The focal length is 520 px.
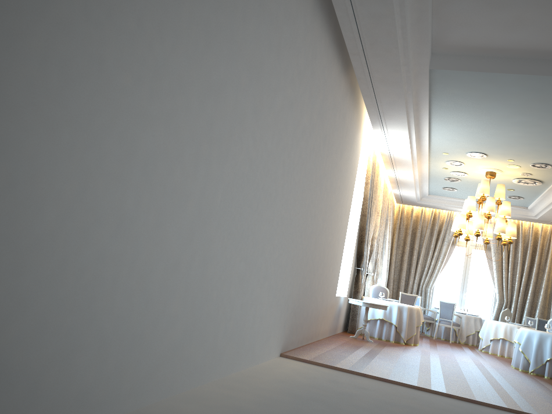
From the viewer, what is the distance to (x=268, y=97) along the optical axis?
4848mm

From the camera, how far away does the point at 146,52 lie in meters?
2.89

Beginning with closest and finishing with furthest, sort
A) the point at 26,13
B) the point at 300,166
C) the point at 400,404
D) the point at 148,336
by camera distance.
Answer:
the point at 26,13, the point at 148,336, the point at 400,404, the point at 300,166

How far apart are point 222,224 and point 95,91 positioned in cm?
192

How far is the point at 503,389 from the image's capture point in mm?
7205

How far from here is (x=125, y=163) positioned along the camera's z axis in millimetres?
2857

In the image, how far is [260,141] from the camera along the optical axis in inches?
189

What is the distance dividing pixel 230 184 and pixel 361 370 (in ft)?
11.3

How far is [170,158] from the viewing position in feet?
10.9

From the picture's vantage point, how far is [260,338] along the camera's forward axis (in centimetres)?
571

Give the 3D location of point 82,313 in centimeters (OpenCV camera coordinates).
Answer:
(-101, 55, 269)

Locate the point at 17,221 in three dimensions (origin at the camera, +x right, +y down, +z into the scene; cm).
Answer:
(-110, 6, 219)

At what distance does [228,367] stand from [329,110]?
3921mm

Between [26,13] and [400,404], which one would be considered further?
[400,404]

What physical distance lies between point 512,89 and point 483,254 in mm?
16782

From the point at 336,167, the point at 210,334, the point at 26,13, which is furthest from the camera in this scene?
the point at 336,167

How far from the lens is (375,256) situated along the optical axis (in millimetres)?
14028

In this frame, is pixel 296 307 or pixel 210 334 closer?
pixel 210 334

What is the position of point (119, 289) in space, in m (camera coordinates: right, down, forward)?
(-0.90, 0.47, 2.99)

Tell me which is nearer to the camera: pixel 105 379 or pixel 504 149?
pixel 105 379

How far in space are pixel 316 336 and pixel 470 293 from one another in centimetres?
1627

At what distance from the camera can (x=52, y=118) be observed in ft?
7.52

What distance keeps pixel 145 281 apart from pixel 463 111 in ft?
23.9
